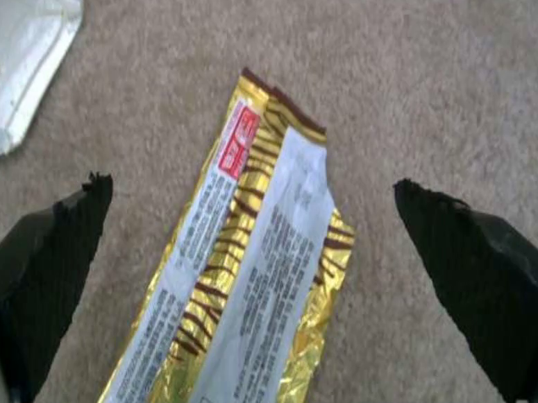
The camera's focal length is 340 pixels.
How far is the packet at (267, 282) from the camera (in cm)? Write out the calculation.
Actual size ~ 7.3 cm
Edge pixels: (170, 240), (331, 310)
Size in the image = sqrt((331 - 170)**2 + (310 - 240)**2) = 176 px
Depth = focal length * actual size / size in the image = 340 * 7.3 / 176 = 14.1 cm
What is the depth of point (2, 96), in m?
0.149
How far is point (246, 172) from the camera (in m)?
0.156
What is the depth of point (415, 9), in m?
0.217
